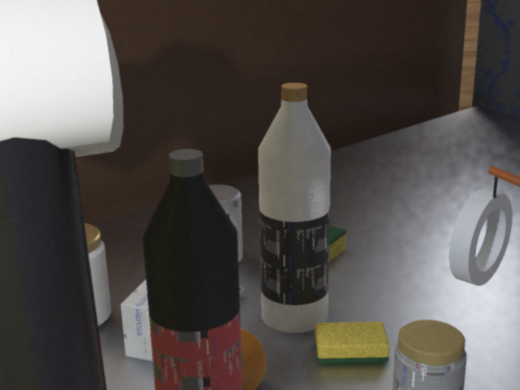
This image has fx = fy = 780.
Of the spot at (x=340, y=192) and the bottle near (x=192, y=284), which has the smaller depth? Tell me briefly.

the bottle near (x=192, y=284)

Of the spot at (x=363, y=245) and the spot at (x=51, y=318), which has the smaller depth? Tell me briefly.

the spot at (x=51, y=318)

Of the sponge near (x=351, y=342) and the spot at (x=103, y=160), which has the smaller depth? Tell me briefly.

the sponge near (x=351, y=342)

